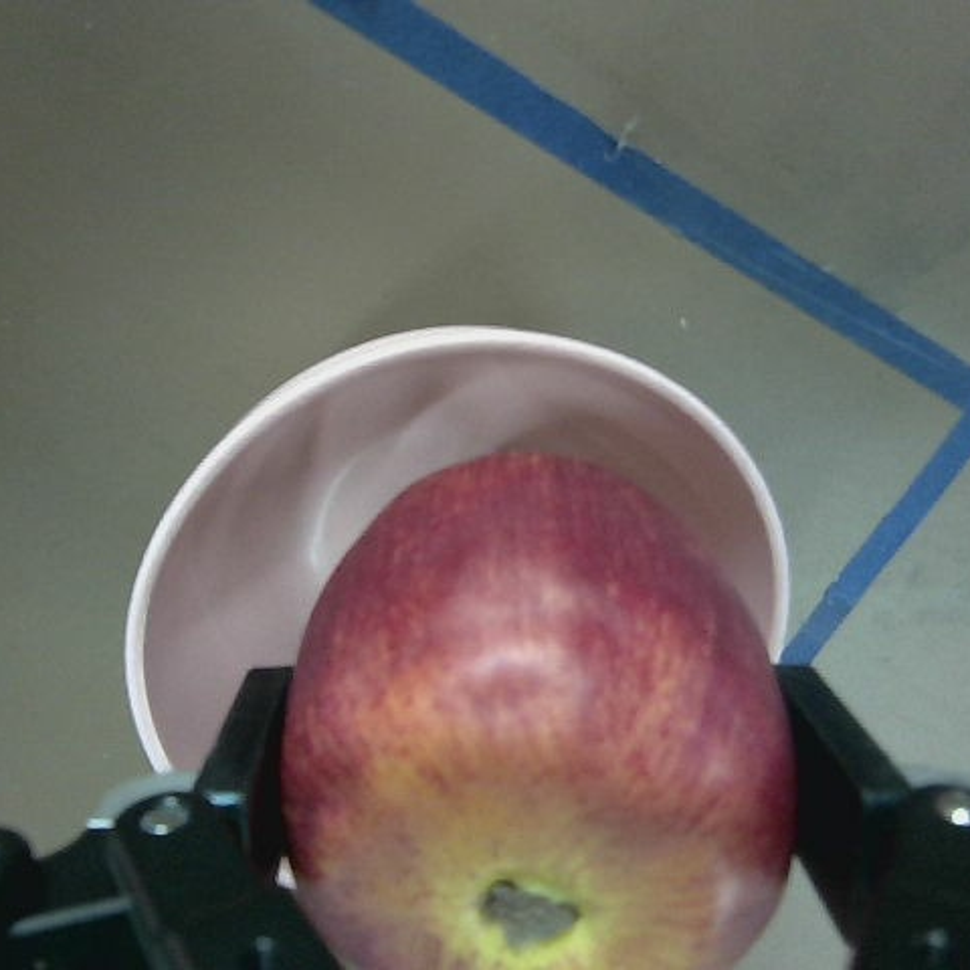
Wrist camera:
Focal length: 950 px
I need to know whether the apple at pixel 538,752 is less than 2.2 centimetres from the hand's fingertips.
No.
